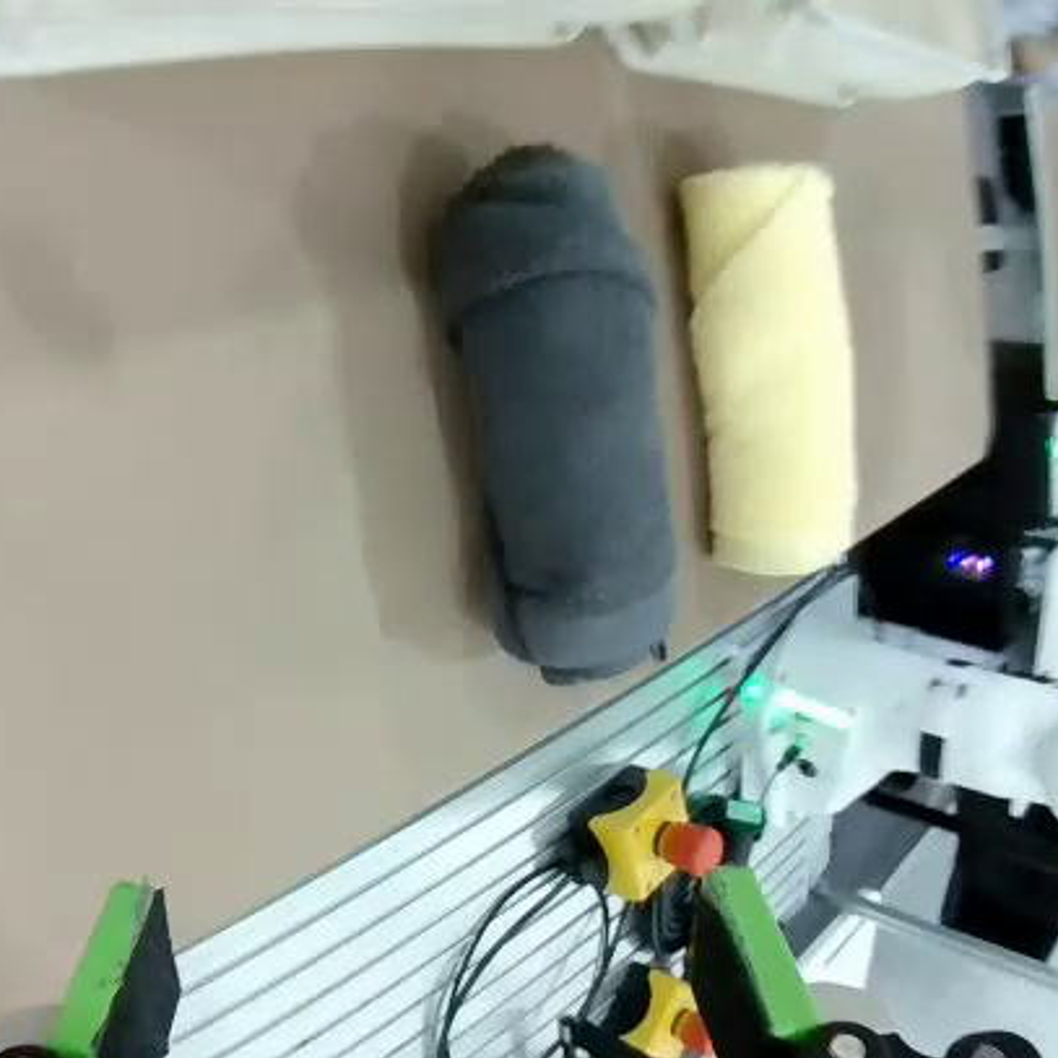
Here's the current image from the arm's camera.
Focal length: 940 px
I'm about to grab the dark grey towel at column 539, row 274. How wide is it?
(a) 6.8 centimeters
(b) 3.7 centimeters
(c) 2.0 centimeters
(a) 6.8 centimeters

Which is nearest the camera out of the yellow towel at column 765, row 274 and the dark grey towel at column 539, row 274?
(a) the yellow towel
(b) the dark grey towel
(b) the dark grey towel

